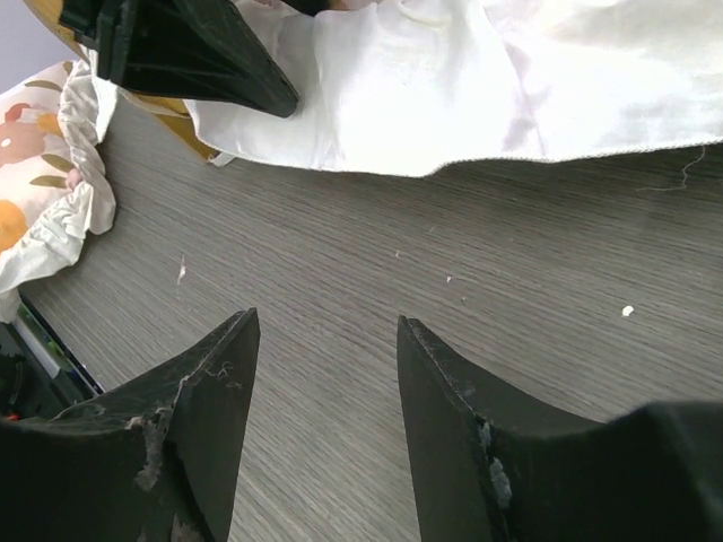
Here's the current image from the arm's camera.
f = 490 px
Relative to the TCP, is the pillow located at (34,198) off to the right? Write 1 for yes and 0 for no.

0

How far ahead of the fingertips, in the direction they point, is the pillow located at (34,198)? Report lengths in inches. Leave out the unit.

8.8

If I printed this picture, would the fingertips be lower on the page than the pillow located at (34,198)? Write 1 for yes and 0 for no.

1

